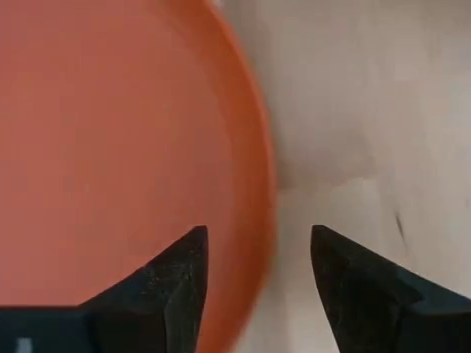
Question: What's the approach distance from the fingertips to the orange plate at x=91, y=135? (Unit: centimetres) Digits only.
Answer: 3.8

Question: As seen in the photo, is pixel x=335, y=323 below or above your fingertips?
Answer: below

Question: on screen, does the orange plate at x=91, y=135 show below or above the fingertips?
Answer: above

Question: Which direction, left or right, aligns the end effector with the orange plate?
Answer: left

